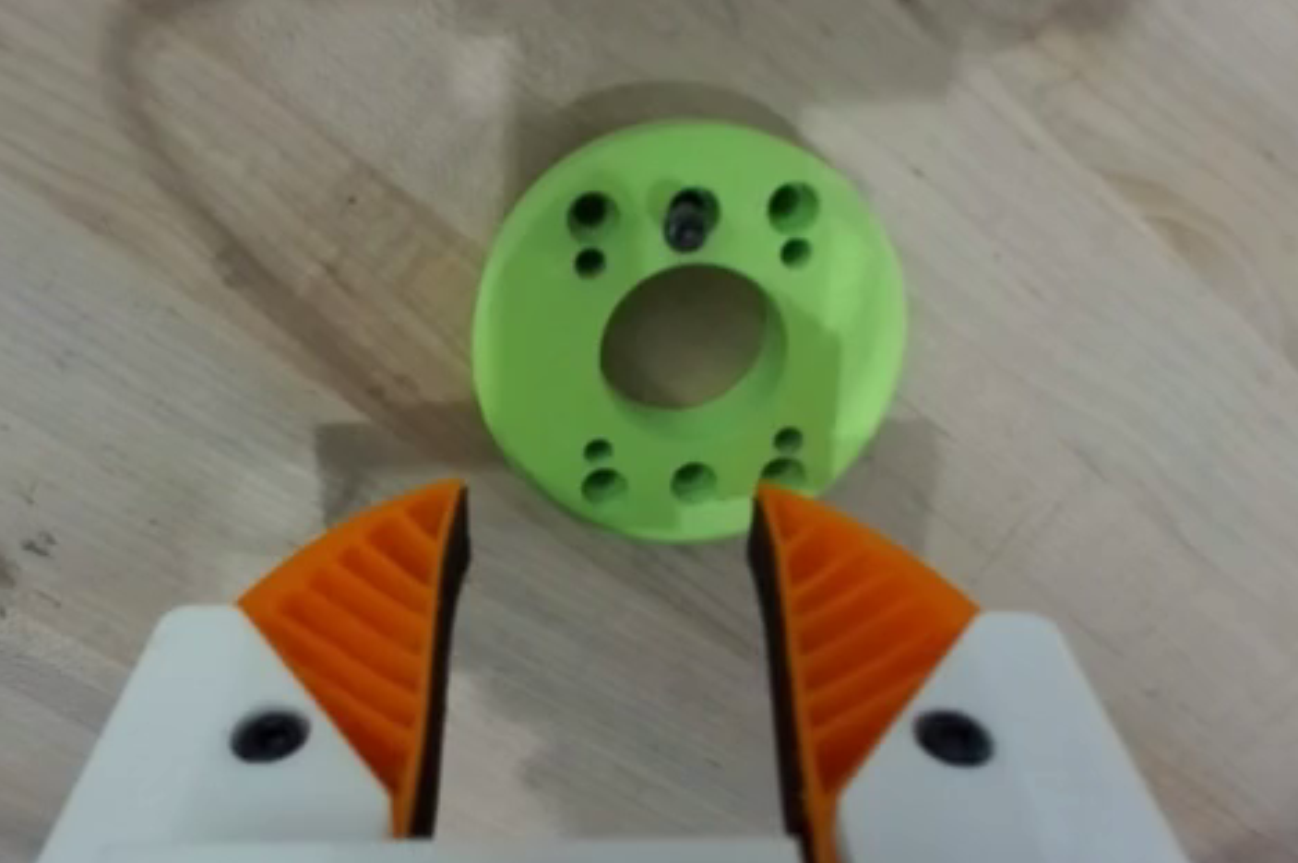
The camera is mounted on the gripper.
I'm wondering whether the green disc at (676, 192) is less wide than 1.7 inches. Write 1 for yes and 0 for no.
0

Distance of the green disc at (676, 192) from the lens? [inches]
7.5 inches.

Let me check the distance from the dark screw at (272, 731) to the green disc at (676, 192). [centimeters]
12.3 centimeters.

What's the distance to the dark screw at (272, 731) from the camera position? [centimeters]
11.6 centimeters.

